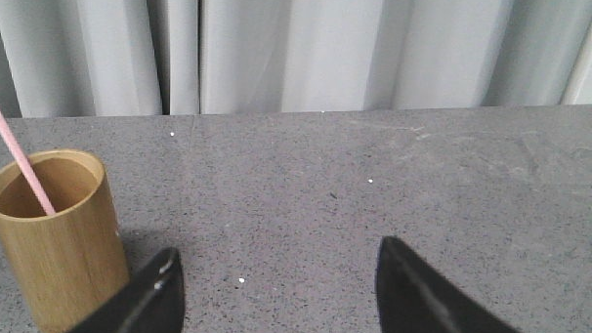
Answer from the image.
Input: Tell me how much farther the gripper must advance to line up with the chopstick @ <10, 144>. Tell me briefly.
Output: Depth-wise, along the approach, the chopstick @ <10, 144> lies in front of the fingers by 9.1 inches.
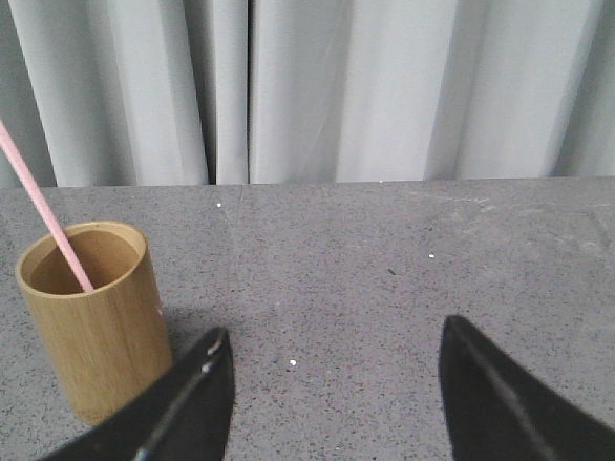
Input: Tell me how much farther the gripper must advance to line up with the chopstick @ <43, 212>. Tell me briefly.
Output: Depth-wise, along the approach, the chopstick @ <43, 212> lies in front of the fingers by 9.0 inches.
